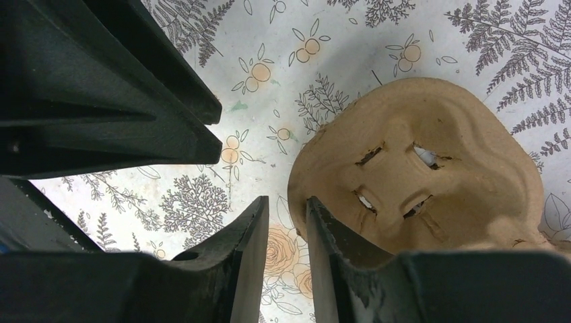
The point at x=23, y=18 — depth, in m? Approximately 0.08 metres.
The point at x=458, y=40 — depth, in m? Approximately 0.17 metres.
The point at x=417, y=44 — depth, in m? Approximately 0.17 metres.
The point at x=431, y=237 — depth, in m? Approximately 0.16 metres.
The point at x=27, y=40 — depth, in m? Approximately 0.09 metres.
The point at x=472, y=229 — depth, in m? Approximately 0.15 metres.
